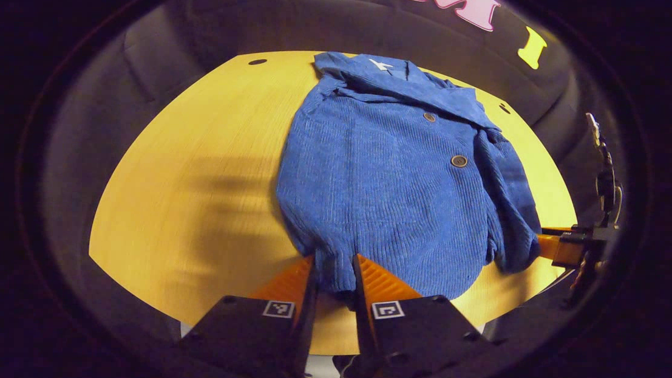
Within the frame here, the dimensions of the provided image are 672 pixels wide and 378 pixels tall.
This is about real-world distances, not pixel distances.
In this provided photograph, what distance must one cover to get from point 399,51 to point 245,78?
485mm

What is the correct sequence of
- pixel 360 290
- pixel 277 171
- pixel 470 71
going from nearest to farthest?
pixel 360 290, pixel 277 171, pixel 470 71

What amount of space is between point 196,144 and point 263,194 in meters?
0.15

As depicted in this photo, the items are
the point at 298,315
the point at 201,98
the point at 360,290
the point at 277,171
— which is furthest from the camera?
the point at 201,98

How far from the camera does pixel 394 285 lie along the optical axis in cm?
9.1

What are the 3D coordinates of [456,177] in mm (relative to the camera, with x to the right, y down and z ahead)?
(139, -15, 192)

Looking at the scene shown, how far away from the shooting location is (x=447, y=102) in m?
0.28

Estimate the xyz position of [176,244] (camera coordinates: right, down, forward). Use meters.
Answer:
(-0.159, 0.063, 0.138)

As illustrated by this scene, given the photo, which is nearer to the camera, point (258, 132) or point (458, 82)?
point (258, 132)

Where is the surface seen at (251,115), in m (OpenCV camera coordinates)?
(-0.125, -0.124, 0.250)

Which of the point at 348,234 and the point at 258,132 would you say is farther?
the point at 258,132

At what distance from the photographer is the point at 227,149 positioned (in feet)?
0.69

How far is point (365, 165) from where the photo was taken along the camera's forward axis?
20.1 cm

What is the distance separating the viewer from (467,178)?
0.606 feet

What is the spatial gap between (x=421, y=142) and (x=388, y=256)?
17.1 centimetres

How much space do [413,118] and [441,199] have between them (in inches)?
5.96

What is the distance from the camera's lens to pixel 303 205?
0.546 ft

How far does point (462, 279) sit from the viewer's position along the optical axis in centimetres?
13.2

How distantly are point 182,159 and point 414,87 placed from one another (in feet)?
1.32

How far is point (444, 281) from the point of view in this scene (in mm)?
134

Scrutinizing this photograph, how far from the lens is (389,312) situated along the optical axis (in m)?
0.06

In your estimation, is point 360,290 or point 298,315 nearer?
point 298,315

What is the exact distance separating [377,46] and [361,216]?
628mm
